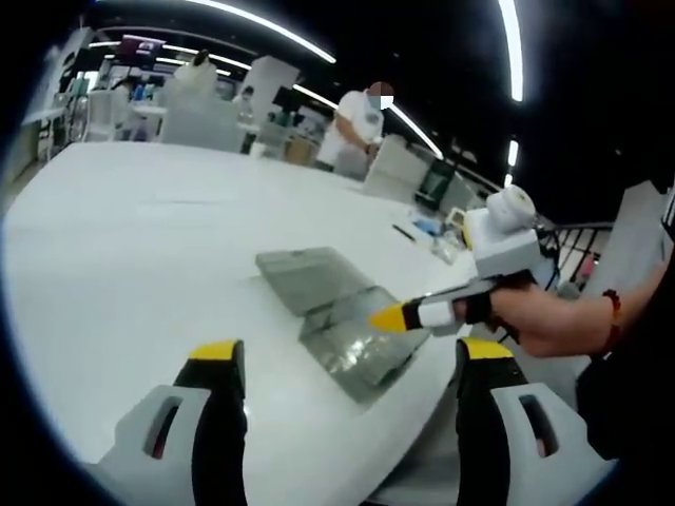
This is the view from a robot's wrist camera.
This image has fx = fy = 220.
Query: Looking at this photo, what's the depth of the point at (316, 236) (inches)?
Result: 20.9 inches, roughly.
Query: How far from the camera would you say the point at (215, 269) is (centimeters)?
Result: Depth: 28.8 centimeters.
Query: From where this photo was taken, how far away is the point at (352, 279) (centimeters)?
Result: 37.8 centimeters, roughly.
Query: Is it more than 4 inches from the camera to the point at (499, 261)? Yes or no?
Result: Yes.
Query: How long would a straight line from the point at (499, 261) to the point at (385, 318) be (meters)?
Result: About 0.129 meters.
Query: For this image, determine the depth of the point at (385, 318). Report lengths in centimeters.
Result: It's roughly 22.7 centimeters from the lens.
